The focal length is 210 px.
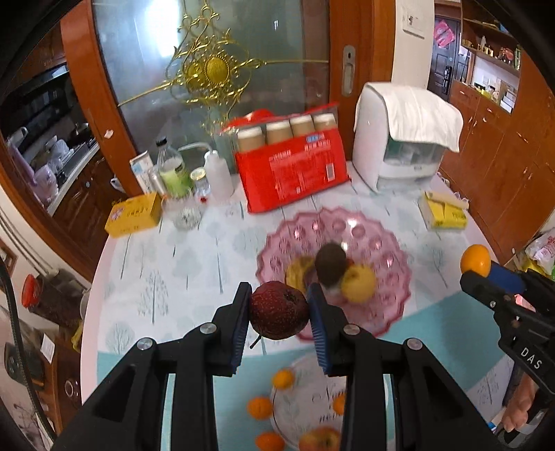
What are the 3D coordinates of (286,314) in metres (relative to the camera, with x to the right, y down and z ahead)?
(0.005, 0.039, 0.100)

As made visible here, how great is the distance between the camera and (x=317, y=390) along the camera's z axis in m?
0.283

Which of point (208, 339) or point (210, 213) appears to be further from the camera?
point (210, 213)

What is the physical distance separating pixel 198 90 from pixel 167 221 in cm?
37.3

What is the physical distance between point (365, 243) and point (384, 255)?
50mm

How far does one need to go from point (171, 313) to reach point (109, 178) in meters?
1.609

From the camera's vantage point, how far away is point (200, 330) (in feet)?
0.253

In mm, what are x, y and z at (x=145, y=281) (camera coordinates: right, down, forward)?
(-310, 110, 428)

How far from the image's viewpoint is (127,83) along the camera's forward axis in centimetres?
36.1

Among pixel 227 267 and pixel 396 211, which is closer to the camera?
pixel 227 267

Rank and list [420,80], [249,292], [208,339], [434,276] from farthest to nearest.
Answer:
1. [420,80]
2. [434,276]
3. [249,292]
4. [208,339]

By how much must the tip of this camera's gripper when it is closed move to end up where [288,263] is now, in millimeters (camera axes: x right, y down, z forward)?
(24, 20, 277)

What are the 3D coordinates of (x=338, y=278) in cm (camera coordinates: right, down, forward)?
(11.3, 7.8, 37.3)

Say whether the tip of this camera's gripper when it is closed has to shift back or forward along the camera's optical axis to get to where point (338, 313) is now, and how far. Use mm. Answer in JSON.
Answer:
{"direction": "back", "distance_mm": 41}

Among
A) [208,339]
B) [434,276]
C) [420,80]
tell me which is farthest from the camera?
[420,80]

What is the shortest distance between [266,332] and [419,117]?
20.63 inches

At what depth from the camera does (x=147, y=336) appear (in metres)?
0.348

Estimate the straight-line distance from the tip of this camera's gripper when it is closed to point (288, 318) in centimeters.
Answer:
3.2

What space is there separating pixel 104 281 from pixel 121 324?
151 mm

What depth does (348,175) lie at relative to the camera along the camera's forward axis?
1.934 ft

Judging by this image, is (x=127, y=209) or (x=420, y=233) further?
(x=127, y=209)

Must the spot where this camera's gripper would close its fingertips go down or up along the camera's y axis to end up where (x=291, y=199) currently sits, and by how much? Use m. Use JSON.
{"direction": "up", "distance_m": 0.121}

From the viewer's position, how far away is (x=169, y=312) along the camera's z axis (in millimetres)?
382

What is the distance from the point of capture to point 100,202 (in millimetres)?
1196

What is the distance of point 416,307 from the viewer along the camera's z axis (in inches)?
13.78

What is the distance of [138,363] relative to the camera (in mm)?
53

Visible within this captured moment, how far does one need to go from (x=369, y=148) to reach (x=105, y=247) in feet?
2.658
